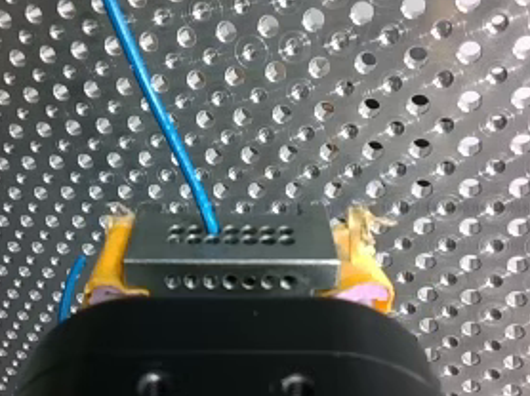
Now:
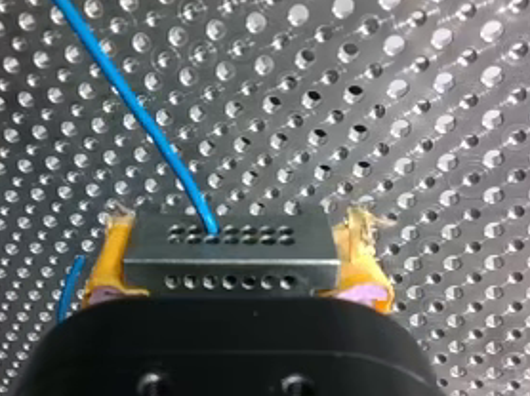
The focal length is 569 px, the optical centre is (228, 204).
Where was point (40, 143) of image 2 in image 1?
[73, 140]
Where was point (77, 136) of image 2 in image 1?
[111, 133]
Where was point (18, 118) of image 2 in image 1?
[51, 112]
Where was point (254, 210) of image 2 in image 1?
hidden
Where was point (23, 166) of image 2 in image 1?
[54, 162]
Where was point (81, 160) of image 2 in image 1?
[114, 160]
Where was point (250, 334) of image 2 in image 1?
on the gripper
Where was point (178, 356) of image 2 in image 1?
on the gripper
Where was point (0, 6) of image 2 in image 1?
out of view
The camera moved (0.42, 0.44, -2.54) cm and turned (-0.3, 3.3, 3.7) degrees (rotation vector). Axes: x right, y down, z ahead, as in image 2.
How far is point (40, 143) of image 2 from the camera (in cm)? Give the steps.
In image 1: (73, 140)
Lens distortion: small
Without the rotation = (73, 140) rotated by (0.3, -3.3, -3.7) degrees = (33, 147)
Parallax in x = 33 - 40 = -7 px, too small to triangulate
Depth by eye ≈ 34.2 cm
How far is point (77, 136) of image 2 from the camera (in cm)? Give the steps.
In image 1: (111, 133)
Lens distortion: small
Without the rotation = (111, 133) rotated by (0.3, -3.3, -3.7) degrees = (72, 138)
Parallax in x = 72 - 77 = -5 px, too small to triangulate
Depth by eye ≈ 33.2 cm
